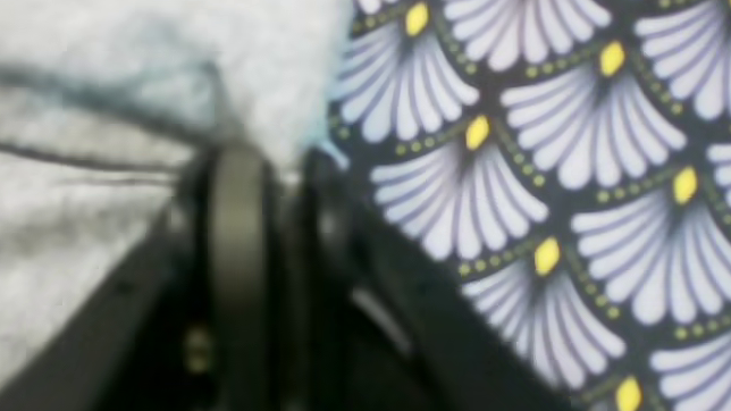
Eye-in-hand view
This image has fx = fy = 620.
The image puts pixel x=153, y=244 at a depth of ninety millimetres.
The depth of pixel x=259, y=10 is one hundred twenty-nine millimetres.
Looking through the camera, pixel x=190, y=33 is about one hundred twenty-six millimetres away.
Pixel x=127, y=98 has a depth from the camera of one hundred twenty-three millimetres.
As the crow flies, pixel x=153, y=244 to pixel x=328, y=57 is fifty-six millimetres.
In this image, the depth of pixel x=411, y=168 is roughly one hundred twenty-two millimetres.
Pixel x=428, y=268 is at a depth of eighty-nine millimetres.
